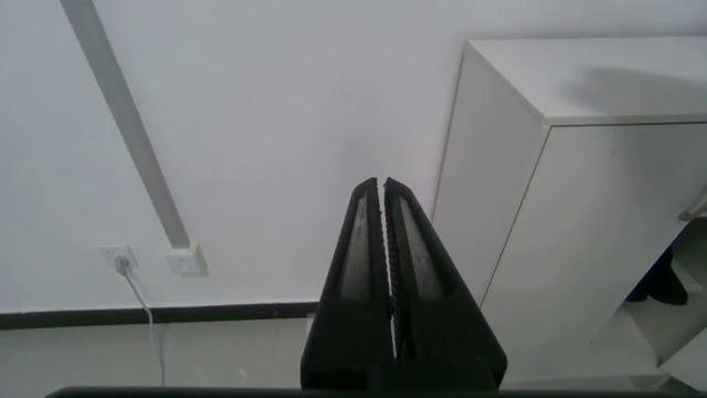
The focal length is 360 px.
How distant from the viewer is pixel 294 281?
85.8cm

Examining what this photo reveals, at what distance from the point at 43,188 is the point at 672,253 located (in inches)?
45.51

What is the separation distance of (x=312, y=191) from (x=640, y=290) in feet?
1.997

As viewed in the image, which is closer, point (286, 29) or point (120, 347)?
point (286, 29)

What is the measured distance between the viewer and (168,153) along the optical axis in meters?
0.615

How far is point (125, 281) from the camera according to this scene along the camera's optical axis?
0.822 m

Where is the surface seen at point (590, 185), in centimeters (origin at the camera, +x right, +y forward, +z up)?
(25.1, 38.1, 2.0)

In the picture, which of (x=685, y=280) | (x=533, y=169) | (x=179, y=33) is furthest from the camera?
(x=685, y=280)

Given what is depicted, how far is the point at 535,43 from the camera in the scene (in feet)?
1.625

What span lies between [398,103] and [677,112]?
1.134ft

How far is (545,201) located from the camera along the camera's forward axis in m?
0.389

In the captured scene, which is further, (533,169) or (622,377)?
(622,377)

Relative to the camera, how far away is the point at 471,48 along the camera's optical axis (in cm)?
50.4

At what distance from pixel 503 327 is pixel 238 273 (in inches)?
22.09

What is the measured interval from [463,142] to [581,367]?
556 mm

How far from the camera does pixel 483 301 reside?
1.663 feet

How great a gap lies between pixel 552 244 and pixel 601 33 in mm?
344

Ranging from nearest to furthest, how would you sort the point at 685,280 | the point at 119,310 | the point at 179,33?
the point at 179,33, the point at 685,280, the point at 119,310

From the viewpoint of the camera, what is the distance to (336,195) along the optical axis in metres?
0.696

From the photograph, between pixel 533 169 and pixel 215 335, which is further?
pixel 215 335

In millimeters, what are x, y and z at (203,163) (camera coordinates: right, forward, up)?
(-258, 632, 71)

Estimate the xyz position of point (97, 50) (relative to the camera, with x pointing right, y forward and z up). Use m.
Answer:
(-0.349, 0.495, 0.211)

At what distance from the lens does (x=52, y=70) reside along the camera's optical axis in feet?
1.700
